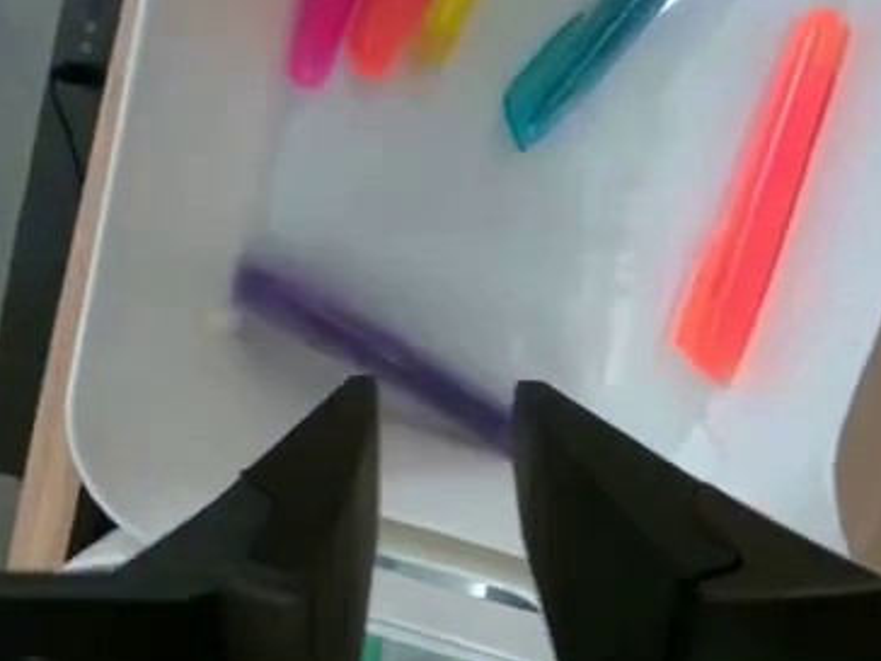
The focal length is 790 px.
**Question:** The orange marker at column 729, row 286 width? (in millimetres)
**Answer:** 14 mm

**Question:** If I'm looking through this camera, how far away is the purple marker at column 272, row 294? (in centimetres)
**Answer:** 19.4 cm

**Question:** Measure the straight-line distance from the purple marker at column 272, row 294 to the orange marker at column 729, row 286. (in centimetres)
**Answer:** 10.9 cm

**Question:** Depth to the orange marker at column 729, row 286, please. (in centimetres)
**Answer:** 18.2 cm

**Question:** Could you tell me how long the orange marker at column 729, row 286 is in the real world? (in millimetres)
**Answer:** 84 mm

